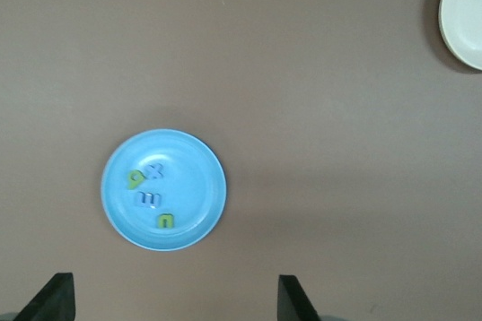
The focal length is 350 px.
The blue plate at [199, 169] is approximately 202 millimetres in width.
